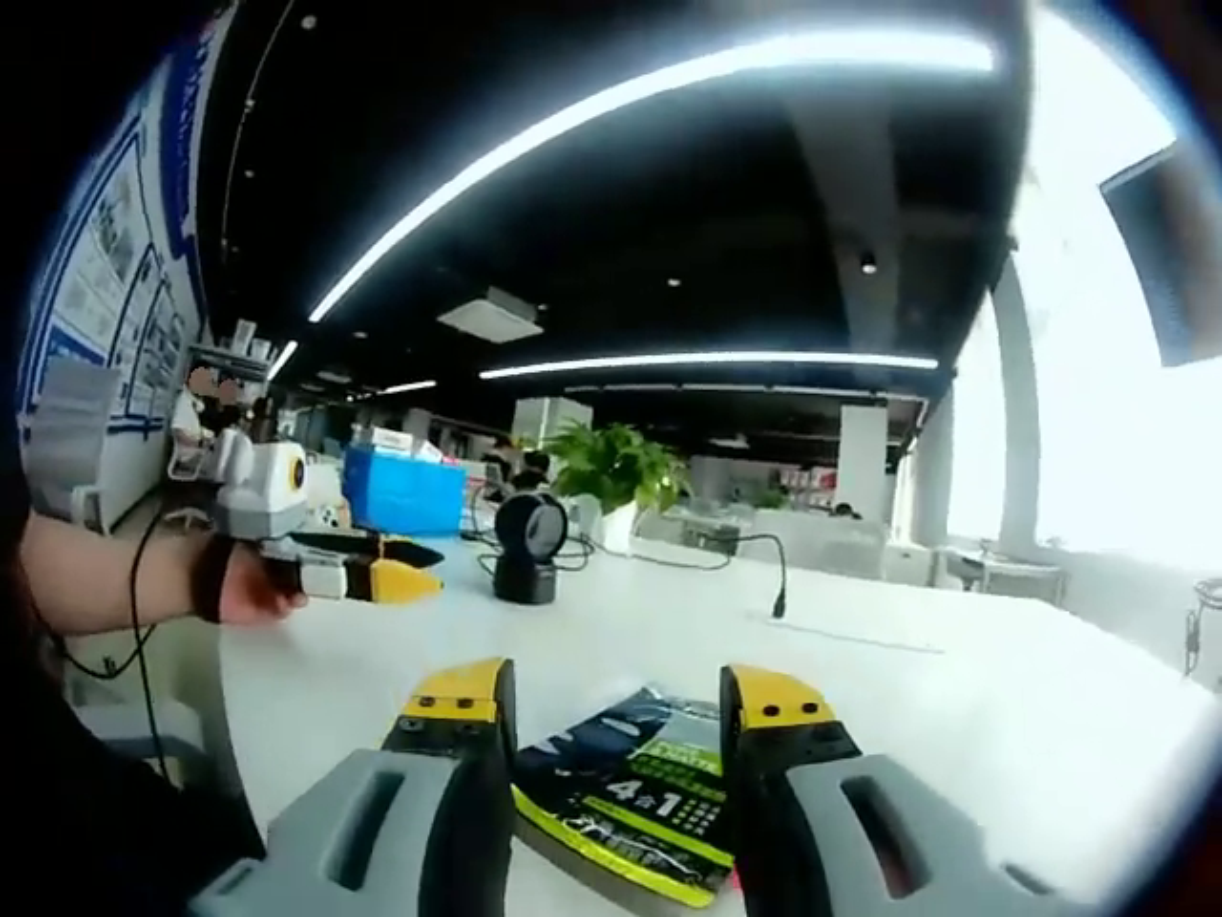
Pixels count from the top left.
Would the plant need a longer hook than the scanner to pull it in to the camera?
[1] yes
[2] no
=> 1
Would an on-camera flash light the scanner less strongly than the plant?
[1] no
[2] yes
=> 1
